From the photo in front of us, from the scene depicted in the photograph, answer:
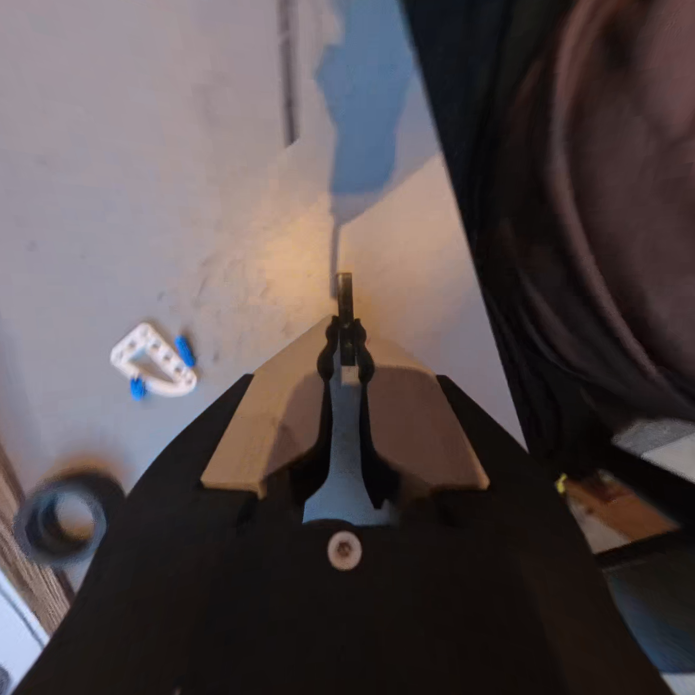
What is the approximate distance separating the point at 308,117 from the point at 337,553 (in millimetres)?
183

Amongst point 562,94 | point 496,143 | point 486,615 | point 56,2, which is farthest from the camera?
point 496,143

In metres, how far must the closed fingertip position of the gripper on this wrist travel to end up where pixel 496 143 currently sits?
0.203

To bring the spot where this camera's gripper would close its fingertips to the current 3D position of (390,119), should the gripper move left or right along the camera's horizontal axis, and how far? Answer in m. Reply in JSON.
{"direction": "right", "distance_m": 0.023}

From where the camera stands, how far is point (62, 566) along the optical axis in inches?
5.41

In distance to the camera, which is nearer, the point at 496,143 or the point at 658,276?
the point at 658,276

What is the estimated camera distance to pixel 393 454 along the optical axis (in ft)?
0.229

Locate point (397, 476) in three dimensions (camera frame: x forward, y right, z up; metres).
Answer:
(0.067, 0.012, -0.029)

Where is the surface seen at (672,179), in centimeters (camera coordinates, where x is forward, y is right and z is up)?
(13.7, 15.2, 7.9)

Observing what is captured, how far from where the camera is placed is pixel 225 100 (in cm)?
14.6

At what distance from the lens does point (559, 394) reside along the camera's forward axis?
25.5cm

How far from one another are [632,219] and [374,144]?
13.9 cm

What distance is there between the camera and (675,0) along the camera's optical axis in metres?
0.131

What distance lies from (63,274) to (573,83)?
298mm

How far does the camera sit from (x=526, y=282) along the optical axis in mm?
210

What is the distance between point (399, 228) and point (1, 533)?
24.3 centimetres

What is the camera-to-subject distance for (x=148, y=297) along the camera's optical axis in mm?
148

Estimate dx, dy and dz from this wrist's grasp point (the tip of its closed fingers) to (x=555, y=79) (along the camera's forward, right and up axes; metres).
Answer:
(0.022, 0.125, 0.146)

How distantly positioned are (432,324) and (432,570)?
12.5 cm

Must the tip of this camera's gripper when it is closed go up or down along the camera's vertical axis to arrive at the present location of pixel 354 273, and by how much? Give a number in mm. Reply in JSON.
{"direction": "up", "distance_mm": 24}

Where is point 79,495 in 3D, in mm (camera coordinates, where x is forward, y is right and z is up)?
(137, -126, -70)

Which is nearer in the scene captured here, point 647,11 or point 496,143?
point 647,11

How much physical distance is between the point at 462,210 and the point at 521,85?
0.089 metres

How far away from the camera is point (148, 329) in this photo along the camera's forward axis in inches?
5.73

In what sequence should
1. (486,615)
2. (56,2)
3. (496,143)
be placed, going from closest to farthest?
(486,615)
(56,2)
(496,143)

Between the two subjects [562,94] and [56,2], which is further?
[562,94]

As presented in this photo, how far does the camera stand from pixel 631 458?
0.303 metres
